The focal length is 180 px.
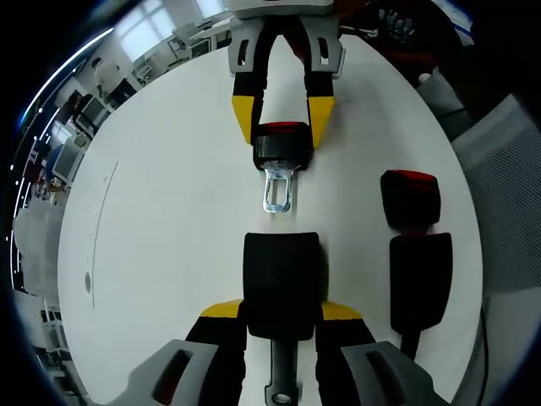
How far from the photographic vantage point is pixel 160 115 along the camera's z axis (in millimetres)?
242

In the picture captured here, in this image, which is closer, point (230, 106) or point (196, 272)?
point (196, 272)

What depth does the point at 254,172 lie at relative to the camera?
0.166m

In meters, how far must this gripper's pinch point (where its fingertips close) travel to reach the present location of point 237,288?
0.043

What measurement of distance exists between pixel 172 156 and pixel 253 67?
0.151 m

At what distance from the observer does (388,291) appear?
0.384 feet

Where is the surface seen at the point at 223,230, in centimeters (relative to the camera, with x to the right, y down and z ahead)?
(-4.9, 1.3, 15.3)

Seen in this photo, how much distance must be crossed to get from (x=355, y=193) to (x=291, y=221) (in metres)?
0.062

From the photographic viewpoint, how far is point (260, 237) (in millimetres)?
113

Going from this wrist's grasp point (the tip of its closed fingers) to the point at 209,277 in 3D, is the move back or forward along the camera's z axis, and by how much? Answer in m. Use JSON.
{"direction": "forward", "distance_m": 0.026}

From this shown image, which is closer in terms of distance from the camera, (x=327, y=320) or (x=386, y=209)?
(x=327, y=320)

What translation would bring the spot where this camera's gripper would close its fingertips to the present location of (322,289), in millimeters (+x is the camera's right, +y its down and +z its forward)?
(30, -2, 11)

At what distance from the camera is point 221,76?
0.250 m

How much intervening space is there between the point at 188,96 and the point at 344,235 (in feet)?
1.102

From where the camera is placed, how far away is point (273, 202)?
154mm

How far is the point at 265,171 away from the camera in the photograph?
152 millimetres

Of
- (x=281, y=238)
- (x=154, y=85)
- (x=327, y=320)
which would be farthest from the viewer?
(x=154, y=85)

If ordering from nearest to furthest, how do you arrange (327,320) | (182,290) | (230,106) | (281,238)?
1. (327,320)
2. (281,238)
3. (182,290)
4. (230,106)

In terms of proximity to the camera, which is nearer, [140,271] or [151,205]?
[140,271]

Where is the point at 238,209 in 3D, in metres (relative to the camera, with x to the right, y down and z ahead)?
(-0.035, -0.006, 0.157)

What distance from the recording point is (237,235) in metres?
0.150

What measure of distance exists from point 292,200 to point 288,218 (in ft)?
0.055

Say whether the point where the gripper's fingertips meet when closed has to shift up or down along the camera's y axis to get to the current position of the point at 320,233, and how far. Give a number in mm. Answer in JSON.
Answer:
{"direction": "up", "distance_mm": 45}

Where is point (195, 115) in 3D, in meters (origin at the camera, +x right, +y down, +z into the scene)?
(-0.123, -0.148, 0.215)

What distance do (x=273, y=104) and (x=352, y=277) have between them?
0.210 meters

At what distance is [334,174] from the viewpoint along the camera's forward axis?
0.506 feet

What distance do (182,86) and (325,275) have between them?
1.411 ft
